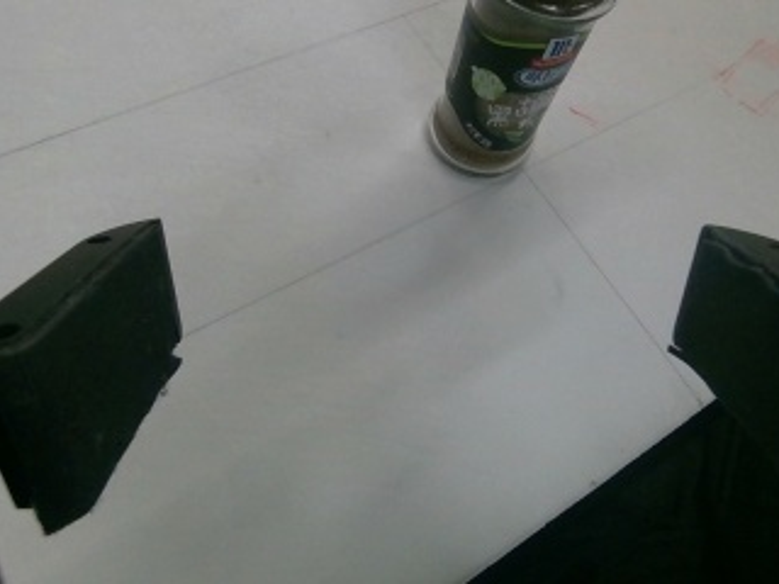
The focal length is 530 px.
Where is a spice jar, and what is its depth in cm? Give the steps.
Location: (512, 83)
Edge pixels: (457, 39), (554, 96)
Apparent size = sqrt((554 - 457)^2 + (96 - 39)^2) = 113 px
Actual size ≈ 3.5 cm
Distance = focal length * actual size / apparent size = 530 * 3.5 / 113 = 16.4 cm
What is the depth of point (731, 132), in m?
0.229
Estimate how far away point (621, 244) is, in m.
0.201
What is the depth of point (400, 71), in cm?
22.2
